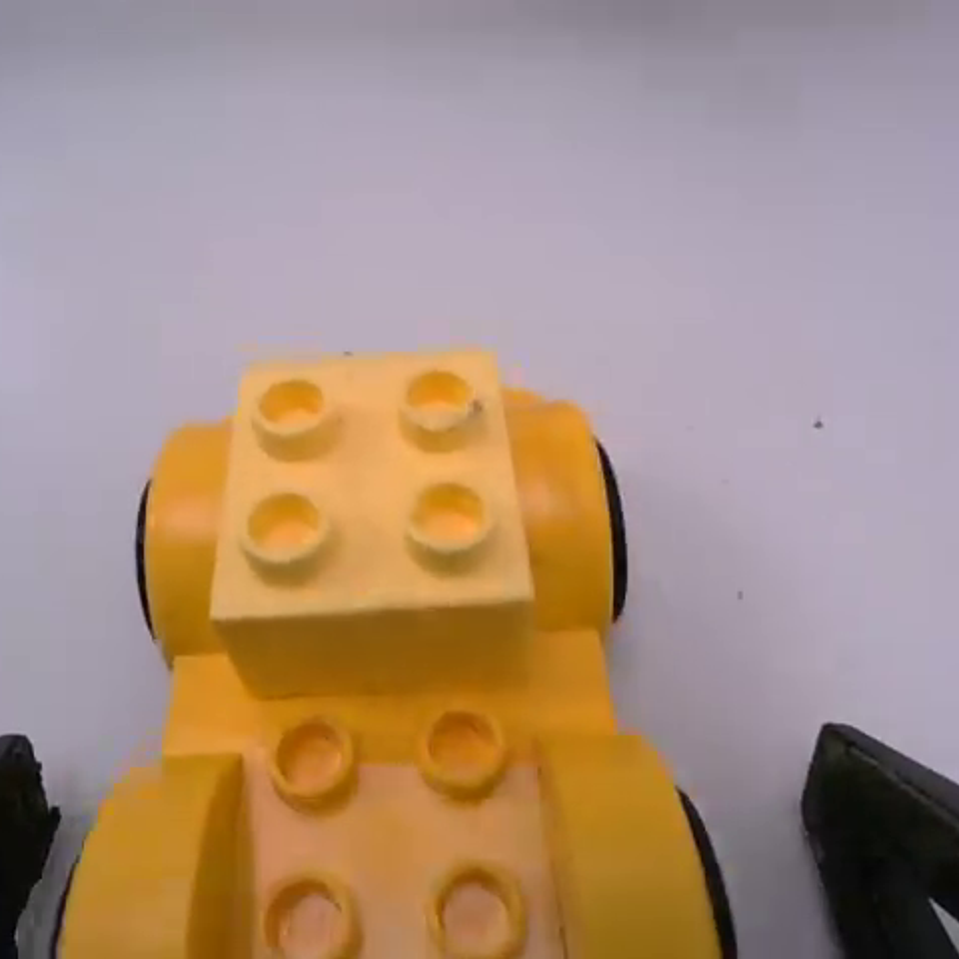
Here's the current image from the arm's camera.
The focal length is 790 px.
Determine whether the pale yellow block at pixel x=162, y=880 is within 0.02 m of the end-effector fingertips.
No
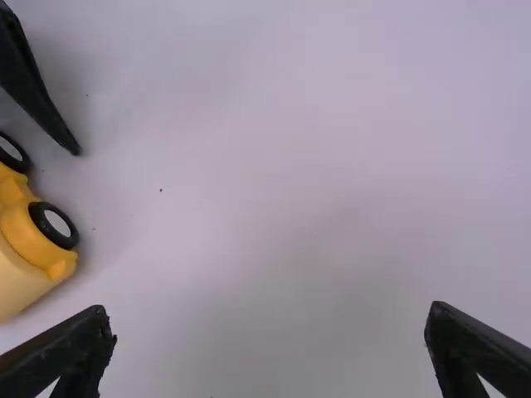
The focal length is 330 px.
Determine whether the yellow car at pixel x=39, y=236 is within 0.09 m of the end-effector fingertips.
No
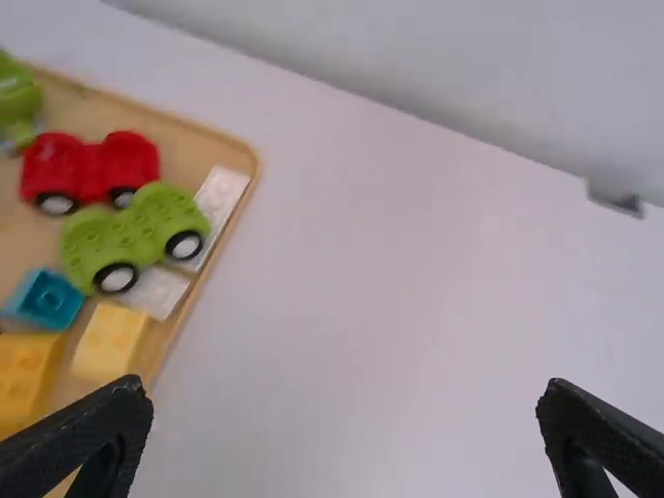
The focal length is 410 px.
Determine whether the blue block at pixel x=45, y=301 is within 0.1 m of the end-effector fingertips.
No
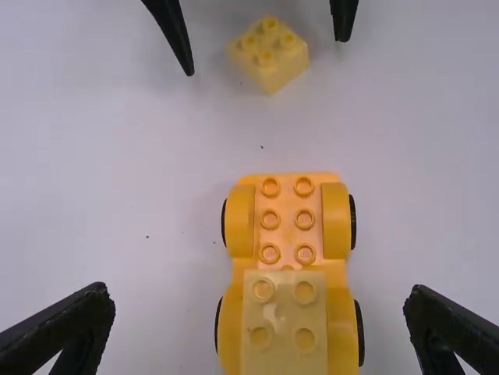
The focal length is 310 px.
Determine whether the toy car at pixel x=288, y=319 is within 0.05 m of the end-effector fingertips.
Yes
